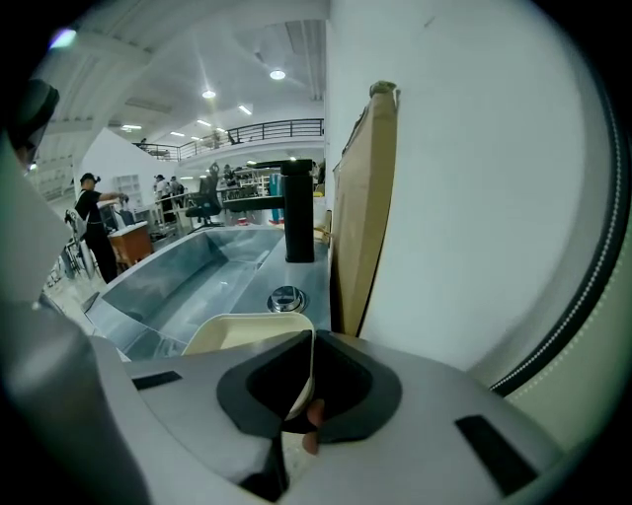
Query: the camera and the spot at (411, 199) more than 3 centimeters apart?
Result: yep
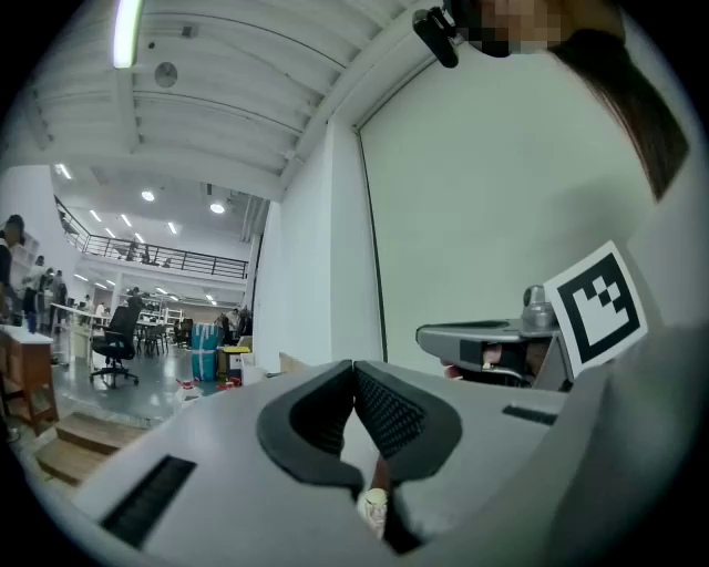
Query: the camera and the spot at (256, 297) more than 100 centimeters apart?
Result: yep
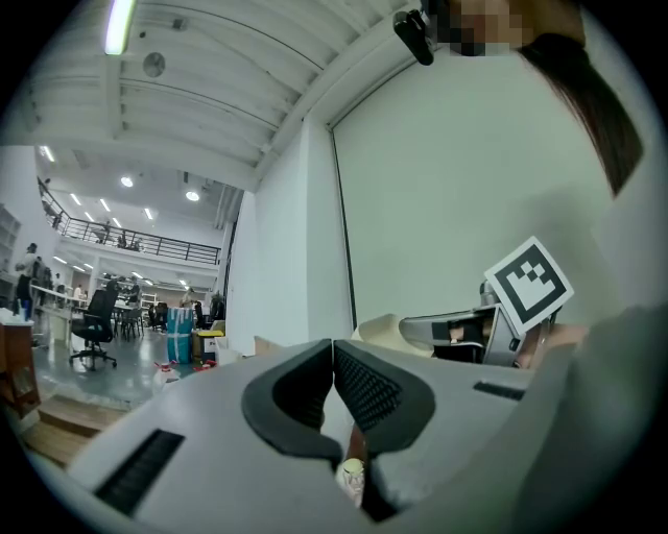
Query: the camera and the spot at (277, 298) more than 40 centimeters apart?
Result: yep
